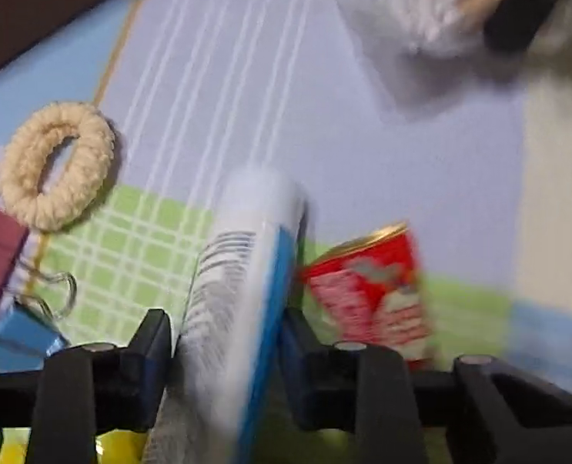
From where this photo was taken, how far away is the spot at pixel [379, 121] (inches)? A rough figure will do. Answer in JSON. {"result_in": 8}
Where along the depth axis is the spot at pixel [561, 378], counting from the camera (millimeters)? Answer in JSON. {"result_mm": 183}
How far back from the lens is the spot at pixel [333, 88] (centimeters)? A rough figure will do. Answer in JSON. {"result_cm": 22}
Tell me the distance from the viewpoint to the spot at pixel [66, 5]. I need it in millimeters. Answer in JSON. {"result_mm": 218}
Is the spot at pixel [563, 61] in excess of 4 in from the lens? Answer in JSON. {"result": true}
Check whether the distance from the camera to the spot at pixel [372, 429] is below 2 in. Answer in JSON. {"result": false}
